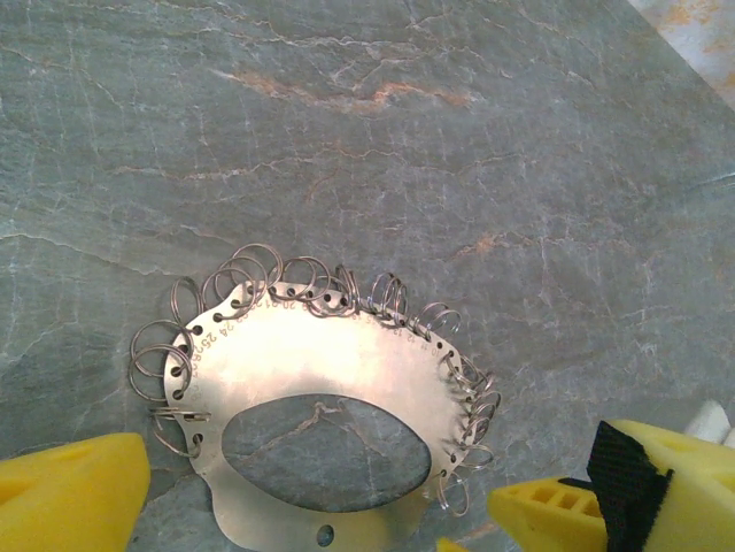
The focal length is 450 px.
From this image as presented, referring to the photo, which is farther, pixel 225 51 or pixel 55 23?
pixel 225 51

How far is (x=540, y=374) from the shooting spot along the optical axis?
30.3cm

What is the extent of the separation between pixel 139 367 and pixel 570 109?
1.238ft

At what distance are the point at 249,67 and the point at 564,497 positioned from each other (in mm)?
253

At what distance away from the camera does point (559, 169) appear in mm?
356

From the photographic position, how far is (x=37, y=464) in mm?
76

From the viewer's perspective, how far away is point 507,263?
0.304m

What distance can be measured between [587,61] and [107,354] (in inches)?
17.62

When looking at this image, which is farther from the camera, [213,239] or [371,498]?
[371,498]

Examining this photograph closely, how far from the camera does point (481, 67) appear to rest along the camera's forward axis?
32.4cm

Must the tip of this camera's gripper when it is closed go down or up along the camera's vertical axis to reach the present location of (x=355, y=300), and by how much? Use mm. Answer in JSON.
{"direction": "up", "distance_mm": 23}

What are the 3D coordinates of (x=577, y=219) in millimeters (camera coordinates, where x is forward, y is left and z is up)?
(357, -171, 46)

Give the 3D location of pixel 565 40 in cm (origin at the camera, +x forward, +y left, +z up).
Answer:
(39.5, -18.0, 20.8)

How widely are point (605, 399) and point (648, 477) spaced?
0.301m

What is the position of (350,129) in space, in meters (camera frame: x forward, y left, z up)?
(0.251, 0.006, 0.082)

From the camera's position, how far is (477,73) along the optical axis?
32.1 centimetres

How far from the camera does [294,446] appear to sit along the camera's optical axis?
0.672ft

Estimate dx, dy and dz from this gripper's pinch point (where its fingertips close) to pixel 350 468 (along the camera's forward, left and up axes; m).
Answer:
(0.124, 0.007, -0.058)

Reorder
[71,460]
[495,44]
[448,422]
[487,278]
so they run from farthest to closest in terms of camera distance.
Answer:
1. [495,44]
2. [487,278]
3. [448,422]
4. [71,460]

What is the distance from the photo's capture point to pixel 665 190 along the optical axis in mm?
453

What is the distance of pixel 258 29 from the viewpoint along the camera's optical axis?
231 mm

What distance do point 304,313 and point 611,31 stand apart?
0.444m

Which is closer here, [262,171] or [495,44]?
[262,171]

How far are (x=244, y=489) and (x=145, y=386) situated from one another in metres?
0.059

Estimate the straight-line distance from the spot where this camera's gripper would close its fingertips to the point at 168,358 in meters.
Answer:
0.118

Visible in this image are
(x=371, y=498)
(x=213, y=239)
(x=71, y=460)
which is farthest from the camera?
(x=371, y=498)

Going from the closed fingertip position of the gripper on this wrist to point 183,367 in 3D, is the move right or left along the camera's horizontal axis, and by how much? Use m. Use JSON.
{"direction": "left", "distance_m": 0.073}
